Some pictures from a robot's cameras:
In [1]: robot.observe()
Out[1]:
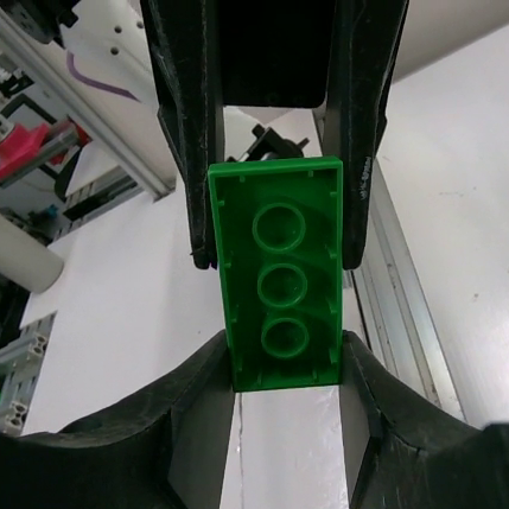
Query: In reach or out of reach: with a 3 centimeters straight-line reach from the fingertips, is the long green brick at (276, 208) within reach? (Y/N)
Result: N
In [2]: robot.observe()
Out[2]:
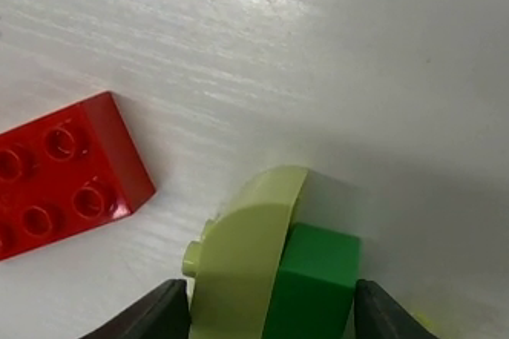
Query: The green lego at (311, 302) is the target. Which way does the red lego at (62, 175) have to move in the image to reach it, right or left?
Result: right
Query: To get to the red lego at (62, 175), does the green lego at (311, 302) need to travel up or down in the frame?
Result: up
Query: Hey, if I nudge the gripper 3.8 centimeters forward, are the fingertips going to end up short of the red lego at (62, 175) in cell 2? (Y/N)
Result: N
